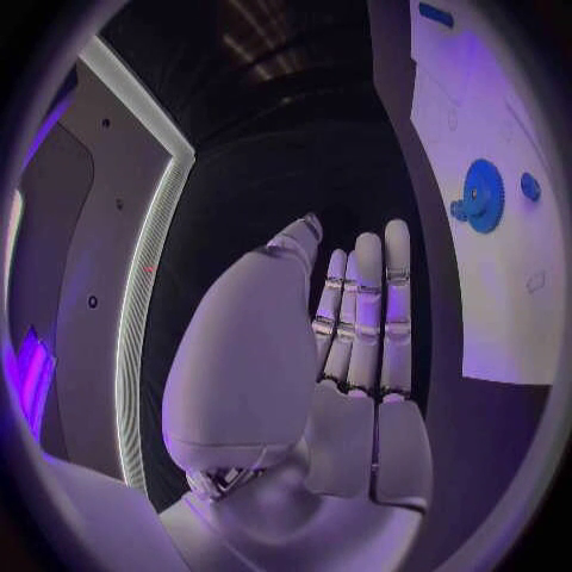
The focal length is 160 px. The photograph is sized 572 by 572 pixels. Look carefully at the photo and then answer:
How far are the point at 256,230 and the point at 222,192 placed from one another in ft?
1.423

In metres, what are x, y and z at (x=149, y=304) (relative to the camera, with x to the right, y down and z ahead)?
(-1.130, 0.111, 1.029)

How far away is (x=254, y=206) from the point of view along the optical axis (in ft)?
2.654

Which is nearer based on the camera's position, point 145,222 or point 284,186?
point 284,186

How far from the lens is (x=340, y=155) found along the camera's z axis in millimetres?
676

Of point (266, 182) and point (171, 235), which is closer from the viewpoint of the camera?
point (266, 182)

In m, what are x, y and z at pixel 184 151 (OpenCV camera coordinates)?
(-1.040, -1.078, 1.199)

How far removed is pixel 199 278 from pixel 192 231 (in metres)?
0.333

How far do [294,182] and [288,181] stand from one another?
1.38 inches

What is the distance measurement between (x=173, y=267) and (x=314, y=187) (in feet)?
3.414

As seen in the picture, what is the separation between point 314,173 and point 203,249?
0.719 m

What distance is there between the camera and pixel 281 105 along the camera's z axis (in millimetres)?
895

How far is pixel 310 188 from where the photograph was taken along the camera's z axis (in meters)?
0.707

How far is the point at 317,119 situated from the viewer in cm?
78.2

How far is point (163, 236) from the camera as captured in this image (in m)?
1.167

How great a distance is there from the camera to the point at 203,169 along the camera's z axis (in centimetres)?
114.6

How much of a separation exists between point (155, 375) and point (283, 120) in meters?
1.702

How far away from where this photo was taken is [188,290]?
0.885 m

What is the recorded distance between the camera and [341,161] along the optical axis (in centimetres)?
66.6

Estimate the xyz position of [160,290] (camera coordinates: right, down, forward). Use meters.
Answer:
(-1.004, 0.018, 1.036)

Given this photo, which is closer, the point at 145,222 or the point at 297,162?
the point at 297,162
